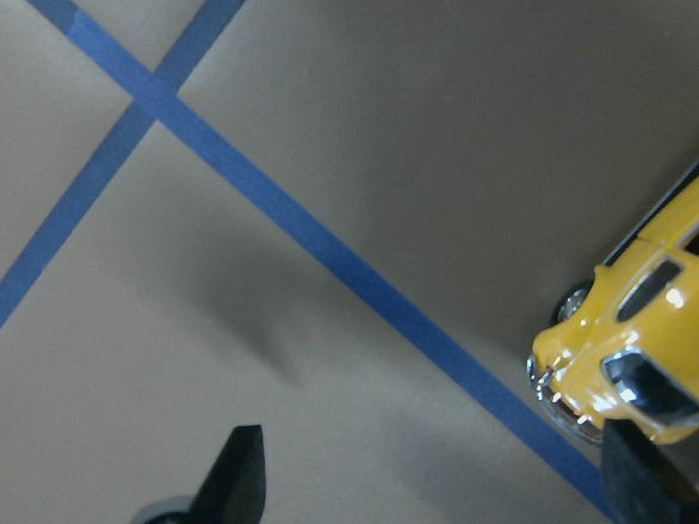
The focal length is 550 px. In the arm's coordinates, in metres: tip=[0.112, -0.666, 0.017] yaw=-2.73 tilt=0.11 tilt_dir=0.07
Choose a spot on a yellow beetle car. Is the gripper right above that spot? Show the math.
Yellow beetle car: at (653, 344)
Where the gripper would land: (430, 409)
Error right in the image ≈ 0.057 m
Error up in the image ≈ 0.032 m
Image right, in the arm's axes = (cos(yaw), sin(yaw)) = (cos(-2.73), sin(-2.73)) = (-0.916, -0.400)
Image up, in the arm's axes = (-sin(yaw), cos(yaw)) = (0.400, -0.916)
Move = error right × image right + error up × image up = 0.057 × (-0.916, -0.400) + 0.032 × (0.400, -0.916) = (-0.039, -0.052) m
Goal = tip + move = (0.112, -0.666) + (-0.039, -0.052) = (0.073, -0.718) m
Distance to move = √((-0.039)² + (-0.052)²) = 0.065 m
Lined up (within 0.02 m)? 0.065 ≥ 0.02, so no
